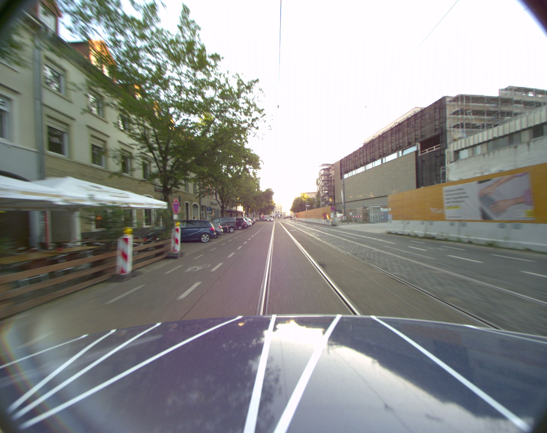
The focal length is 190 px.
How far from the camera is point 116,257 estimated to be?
5.26m

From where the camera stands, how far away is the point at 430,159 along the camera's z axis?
32789 mm

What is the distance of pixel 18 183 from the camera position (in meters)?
8.19

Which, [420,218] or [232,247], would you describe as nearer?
[232,247]

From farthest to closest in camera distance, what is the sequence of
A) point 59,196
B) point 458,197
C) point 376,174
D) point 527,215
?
point 376,174, point 458,197, point 527,215, point 59,196

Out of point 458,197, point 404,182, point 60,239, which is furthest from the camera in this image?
point 404,182

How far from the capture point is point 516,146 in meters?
22.5

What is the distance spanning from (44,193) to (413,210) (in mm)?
16809

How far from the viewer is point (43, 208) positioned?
396 cm

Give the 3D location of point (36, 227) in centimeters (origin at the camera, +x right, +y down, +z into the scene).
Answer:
(-1072, 39, 866)

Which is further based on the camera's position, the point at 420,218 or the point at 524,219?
the point at 420,218

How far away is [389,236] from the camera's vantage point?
14.1 metres

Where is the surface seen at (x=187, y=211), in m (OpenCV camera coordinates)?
(-11.02, -0.91, 24.29)

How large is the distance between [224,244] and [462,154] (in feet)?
119

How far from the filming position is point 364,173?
50066 millimetres

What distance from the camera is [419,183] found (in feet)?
115

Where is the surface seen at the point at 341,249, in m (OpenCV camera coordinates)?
(3.17, 1.46, 9.04)

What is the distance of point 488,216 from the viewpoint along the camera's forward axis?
810 centimetres

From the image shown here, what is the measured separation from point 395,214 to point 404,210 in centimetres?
107

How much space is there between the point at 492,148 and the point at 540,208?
27905mm

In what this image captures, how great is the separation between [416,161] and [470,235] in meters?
33.2

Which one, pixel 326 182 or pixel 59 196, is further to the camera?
pixel 326 182

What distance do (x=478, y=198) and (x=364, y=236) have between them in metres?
6.62
